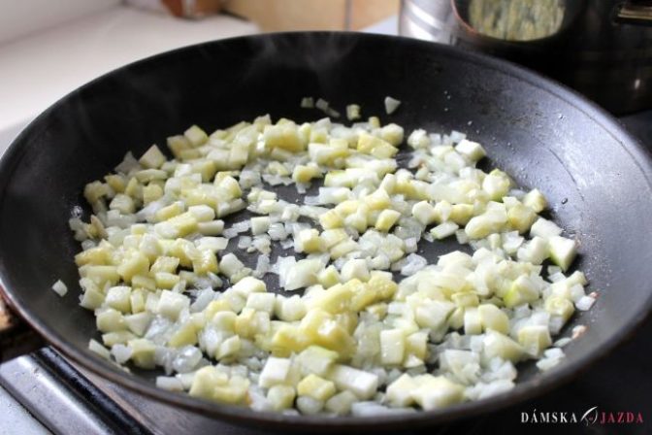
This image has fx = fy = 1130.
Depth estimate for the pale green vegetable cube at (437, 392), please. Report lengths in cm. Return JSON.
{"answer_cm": 46.2}
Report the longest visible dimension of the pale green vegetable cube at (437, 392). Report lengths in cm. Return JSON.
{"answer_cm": 2.0}
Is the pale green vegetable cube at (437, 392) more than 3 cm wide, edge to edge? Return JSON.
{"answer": false}
